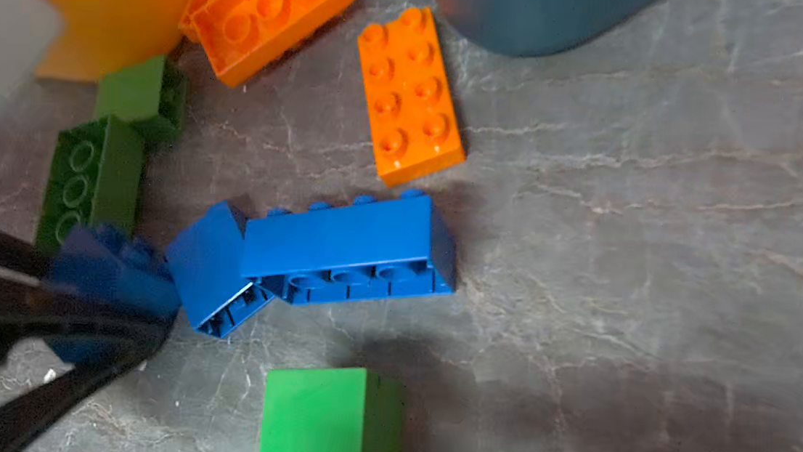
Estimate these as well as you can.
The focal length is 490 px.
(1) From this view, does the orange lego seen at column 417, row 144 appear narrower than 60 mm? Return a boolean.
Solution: true
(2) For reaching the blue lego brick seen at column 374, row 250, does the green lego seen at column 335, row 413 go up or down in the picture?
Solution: up
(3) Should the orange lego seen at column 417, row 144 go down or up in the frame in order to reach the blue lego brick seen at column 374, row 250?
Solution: down
